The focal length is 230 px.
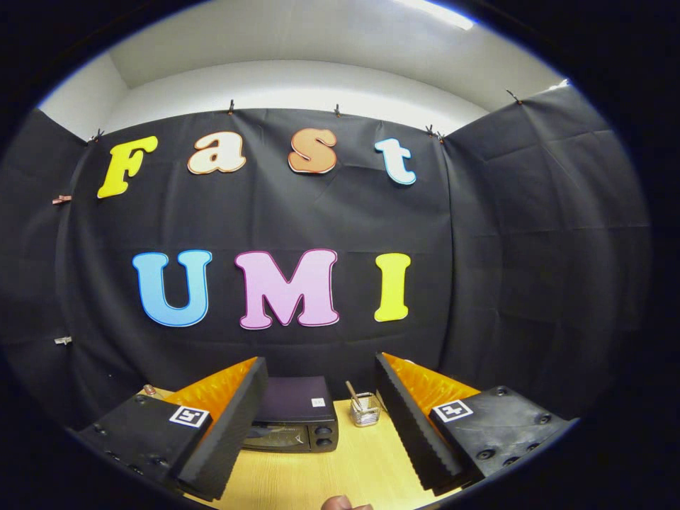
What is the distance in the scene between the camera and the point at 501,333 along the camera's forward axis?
745 mm

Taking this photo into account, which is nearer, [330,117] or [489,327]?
[489,327]

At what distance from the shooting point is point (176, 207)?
0.702 meters

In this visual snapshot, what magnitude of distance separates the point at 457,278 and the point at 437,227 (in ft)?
0.944

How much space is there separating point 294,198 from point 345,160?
1.026 ft

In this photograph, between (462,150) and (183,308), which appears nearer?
(183,308)

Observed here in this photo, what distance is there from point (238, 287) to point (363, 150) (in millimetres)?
850

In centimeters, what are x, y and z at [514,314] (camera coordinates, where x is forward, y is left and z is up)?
(71.3, -71.6, -26.3)

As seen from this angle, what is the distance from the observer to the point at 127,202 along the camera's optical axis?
0.631 metres

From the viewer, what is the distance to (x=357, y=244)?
88.0 cm

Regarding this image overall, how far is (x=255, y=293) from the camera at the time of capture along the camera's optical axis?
74.3 centimetres

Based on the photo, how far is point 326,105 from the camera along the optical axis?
992 millimetres

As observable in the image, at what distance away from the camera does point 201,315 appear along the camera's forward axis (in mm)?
680

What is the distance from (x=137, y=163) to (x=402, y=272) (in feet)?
4.280

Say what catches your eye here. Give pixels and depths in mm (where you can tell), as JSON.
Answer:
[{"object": "wooden table", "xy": [349, 467]}, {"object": "toaster oven", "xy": [295, 423], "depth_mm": 347}]

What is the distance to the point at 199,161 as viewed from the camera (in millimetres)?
752

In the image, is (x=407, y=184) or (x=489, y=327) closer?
(x=489, y=327)

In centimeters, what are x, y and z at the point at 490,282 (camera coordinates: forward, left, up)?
(84.7, -65.5, -12.9)
